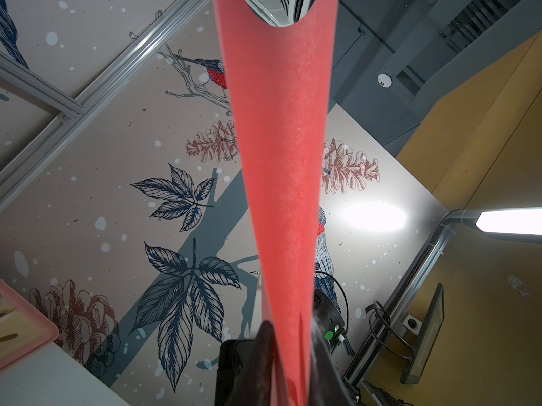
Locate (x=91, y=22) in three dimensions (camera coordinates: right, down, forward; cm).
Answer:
(-41.2, -39.1, 55.1)

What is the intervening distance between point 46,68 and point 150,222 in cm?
39.4

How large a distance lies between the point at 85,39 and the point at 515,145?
4.712ft

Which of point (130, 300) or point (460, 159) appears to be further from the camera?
point (460, 159)

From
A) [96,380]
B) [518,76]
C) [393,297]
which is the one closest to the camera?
[96,380]

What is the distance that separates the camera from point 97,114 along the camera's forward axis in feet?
2.169

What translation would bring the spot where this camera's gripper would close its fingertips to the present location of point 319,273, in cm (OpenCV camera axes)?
(14.2, 15.0, 58.3)

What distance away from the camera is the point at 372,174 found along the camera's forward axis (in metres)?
0.705

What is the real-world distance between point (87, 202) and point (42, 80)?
27.6 cm

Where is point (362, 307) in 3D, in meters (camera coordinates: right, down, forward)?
(0.281, 0.297, 0.683)

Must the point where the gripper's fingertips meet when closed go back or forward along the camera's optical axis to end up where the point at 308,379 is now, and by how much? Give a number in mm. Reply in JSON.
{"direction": "back", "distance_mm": 23}

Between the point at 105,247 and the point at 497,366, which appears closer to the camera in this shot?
the point at 105,247

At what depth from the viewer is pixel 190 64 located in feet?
2.253

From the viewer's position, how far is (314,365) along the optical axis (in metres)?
0.071

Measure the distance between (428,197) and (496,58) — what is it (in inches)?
53.54

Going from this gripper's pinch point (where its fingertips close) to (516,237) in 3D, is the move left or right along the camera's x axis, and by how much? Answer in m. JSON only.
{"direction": "right", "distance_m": 0.553}

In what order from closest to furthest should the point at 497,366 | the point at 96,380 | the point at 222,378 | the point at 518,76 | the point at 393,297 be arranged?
the point at 222,378
the point at 96,380
the point at 393,297
the point at 497,366
the point at 518,76

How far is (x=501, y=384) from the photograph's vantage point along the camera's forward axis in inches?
29.15

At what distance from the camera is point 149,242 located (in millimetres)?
653

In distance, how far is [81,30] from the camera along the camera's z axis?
0.547m

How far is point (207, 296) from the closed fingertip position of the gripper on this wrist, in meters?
0.621

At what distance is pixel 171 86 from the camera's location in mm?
680

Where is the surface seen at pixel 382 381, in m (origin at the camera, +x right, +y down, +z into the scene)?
(0.360, 0.536, 0.716)

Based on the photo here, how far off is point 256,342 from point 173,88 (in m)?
0.750

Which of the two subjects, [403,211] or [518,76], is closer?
[403,211]

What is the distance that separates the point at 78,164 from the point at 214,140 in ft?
1.195

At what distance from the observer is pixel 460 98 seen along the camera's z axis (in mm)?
1279
